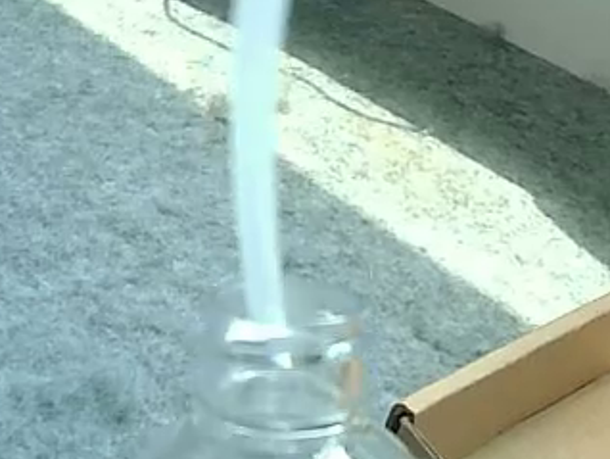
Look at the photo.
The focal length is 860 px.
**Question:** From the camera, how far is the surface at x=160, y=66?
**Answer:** 39.4 cm

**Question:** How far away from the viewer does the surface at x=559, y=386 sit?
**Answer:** 26.3 cm

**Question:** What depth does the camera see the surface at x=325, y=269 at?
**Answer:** 30.8 cm

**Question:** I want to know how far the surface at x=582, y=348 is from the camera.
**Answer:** 25.6 cm

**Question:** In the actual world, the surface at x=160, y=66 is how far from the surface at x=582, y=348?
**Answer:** 22.8 cm

